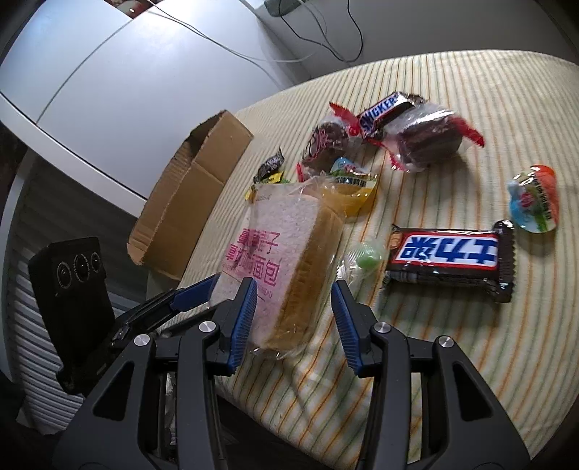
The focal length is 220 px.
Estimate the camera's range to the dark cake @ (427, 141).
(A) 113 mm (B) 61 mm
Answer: A
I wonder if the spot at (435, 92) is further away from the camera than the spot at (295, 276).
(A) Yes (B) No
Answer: A
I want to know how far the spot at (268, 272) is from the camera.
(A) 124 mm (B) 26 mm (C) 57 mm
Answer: A
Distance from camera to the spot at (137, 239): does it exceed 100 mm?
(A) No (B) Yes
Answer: B
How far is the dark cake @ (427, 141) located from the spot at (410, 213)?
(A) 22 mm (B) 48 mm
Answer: B
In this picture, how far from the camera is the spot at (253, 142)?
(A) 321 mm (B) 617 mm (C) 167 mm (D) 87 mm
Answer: A
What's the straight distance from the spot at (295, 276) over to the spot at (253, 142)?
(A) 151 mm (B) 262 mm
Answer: B
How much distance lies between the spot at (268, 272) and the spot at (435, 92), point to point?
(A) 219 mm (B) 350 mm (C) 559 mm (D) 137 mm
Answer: A
